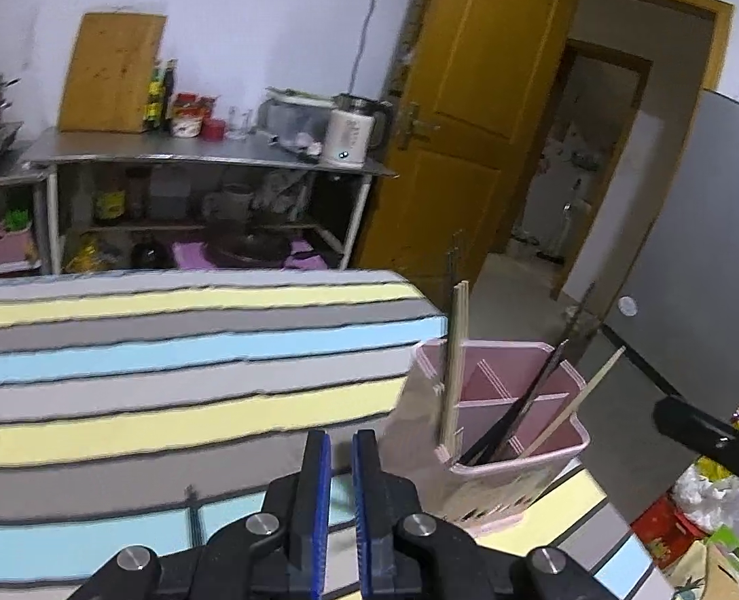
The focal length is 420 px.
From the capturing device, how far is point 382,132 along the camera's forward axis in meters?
1.351

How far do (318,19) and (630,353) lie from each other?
5.304 feet

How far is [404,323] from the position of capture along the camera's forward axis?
0.597m

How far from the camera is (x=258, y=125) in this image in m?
1.500

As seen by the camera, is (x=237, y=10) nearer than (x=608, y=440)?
No

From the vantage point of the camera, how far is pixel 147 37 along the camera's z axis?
3.496ft

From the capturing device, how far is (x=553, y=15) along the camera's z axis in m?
1.469

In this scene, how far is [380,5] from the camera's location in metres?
1.463

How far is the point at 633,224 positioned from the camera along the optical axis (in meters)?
2.464

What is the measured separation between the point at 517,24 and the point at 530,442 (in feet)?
5.810

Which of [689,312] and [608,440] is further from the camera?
[608,440]

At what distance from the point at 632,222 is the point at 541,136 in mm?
1150

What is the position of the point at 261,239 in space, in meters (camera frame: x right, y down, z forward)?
(-0.377, -0.214, 1.422)

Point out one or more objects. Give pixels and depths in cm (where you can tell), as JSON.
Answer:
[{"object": "grey fridge", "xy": [725, 267]}, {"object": "pink divided utensil holder", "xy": [422, 403], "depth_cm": 27.8}, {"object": "thin dark stick", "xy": [195, 515], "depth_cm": 26.2}, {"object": "striped table", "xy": [79, 389], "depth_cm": 31.9}, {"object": "kettle", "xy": [351, 132], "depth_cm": 126.8}, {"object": "yellow door", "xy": [480, 98], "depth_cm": 156.5}]

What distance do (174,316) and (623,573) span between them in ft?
1.915

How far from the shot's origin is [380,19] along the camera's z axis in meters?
1.506

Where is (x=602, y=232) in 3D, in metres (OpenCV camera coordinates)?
(1.704, -0.519, 2.684)
